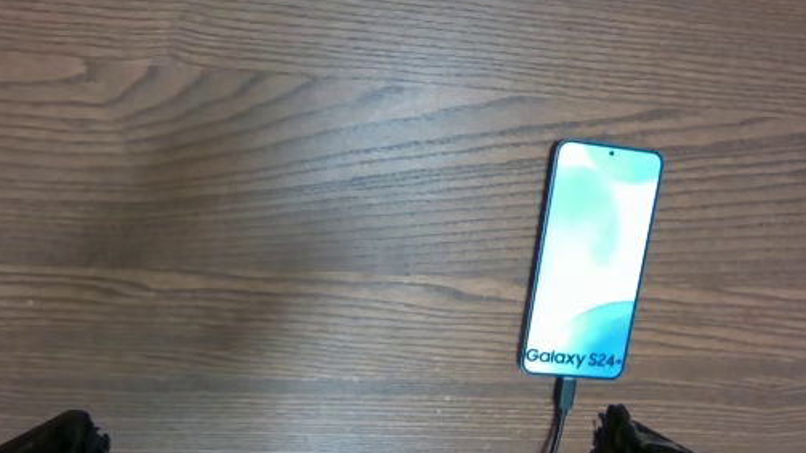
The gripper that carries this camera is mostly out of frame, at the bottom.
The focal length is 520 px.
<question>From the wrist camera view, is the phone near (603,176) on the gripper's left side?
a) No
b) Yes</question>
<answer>a)</answer>
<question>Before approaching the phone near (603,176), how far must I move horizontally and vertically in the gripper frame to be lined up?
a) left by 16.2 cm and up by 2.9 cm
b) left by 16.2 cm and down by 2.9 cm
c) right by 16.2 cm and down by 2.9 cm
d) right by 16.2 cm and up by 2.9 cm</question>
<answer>c)</answer>
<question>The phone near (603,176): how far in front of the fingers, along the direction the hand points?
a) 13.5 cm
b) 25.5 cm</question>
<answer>b)</answer>
